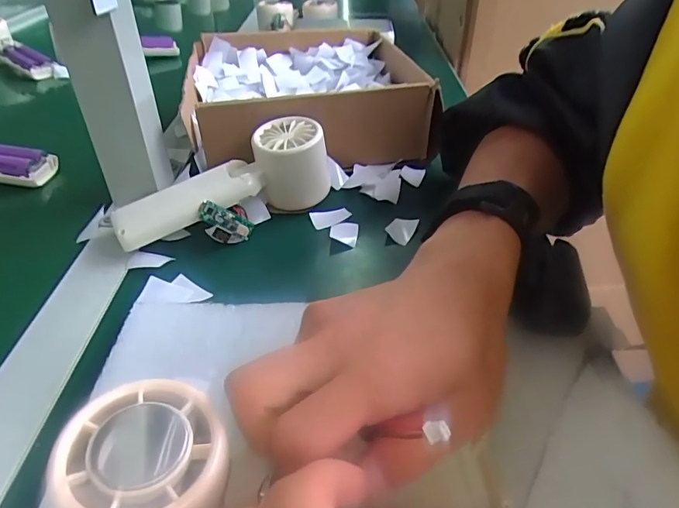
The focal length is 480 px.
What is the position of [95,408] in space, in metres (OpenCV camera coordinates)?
(-0.086, 0.055, 0.168)

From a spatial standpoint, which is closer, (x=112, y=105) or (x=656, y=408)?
(x=656, y=408)

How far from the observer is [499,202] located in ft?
0.85

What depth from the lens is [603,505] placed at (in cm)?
19.8

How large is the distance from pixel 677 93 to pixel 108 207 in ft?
1.22

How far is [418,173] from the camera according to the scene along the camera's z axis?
0.43 m

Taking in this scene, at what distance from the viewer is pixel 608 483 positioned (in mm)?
205

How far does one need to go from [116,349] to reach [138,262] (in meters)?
0.09

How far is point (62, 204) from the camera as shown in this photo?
0.43m

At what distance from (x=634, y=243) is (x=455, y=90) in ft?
1.89

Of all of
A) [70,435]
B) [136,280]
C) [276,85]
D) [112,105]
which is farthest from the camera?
[276,85]

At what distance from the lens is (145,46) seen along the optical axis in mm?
669

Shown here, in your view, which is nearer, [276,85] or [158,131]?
[158,131]

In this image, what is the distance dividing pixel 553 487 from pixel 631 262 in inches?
4.70

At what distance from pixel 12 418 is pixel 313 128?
0.26 metres

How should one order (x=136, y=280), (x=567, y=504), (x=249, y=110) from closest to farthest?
(x=567, y=504)
(x=136, y=280)
(x=249, y=110)

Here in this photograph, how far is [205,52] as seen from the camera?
0.53 metres

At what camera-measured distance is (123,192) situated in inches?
15.17

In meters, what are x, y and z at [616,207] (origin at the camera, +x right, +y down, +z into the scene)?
(0.148, -0.025, 0.255)

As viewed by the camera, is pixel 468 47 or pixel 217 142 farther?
pixel 468 47

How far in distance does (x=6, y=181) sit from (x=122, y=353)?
257mm

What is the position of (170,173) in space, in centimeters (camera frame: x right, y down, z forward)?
(-14.7, -7.0, 41.4)

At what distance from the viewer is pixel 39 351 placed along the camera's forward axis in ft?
0.89
